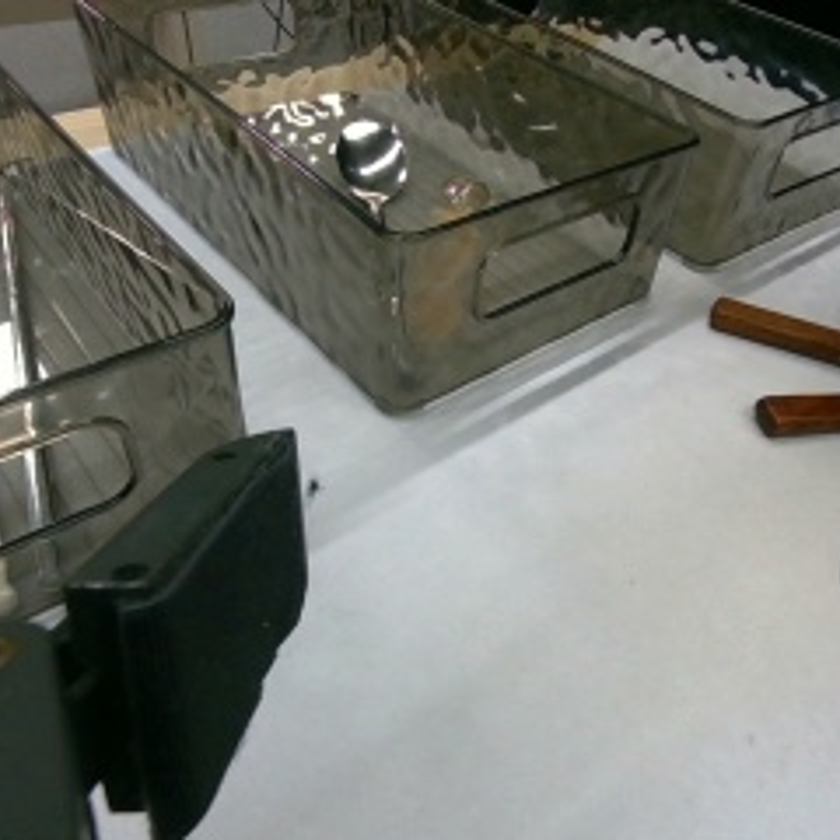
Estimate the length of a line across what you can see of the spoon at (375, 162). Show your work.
Physical size ≈ 3.9 cm
Edge pixels: (344, 131), (401, 188)
Size in pixels = sqrt((401 - 344)^2 + (188 - 131)^2) = 81 px
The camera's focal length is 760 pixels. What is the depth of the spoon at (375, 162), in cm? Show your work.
Depth = focal length * physical size / size in pixels = 760 * 3.9 / 81 = 36.6 cm
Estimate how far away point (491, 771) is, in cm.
19.3
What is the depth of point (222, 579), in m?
0.074
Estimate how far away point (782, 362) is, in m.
0.333
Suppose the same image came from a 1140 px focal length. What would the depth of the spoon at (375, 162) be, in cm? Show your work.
Depth = focal length * physical size / size in pixels = 1140 * 3.9 / 81 = 54.9 cm
